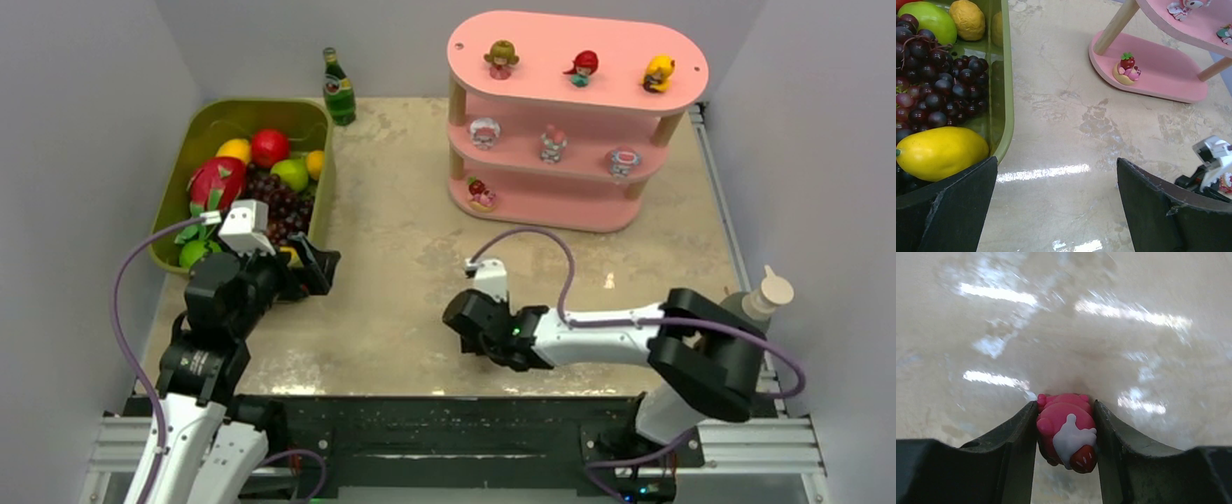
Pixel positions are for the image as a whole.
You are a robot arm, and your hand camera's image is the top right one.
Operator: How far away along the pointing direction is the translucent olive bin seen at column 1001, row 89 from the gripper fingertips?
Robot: About 10.2 centimeters
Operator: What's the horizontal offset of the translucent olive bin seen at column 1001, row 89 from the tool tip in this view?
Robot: 6.4 centimeters left
